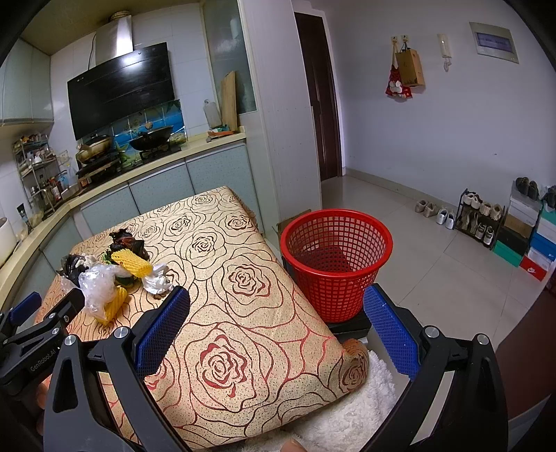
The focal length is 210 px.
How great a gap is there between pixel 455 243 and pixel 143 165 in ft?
6.968

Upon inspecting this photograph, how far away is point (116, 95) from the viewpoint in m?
1.006

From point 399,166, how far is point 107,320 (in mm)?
2312

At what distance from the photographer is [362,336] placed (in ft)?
1.494

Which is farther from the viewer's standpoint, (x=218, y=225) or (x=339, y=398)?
(x=218, y=225)

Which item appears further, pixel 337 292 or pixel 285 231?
pixel 285 231

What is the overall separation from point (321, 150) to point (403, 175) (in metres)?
0.956

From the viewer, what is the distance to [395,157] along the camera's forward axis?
5.942 feet

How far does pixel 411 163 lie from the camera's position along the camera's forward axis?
5.495 ft

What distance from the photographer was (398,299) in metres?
0.947

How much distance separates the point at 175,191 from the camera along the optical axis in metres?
1.145

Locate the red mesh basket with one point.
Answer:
(335, 264)

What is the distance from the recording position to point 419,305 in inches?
34.47

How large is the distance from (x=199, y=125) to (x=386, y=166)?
72.74 inches

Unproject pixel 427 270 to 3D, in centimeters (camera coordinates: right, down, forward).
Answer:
(91.9, 25.8, 104.7)

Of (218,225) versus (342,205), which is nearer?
(218,225)

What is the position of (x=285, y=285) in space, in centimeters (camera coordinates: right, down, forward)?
(1.3, 8.1, 29.5)

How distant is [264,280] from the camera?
31.0cm
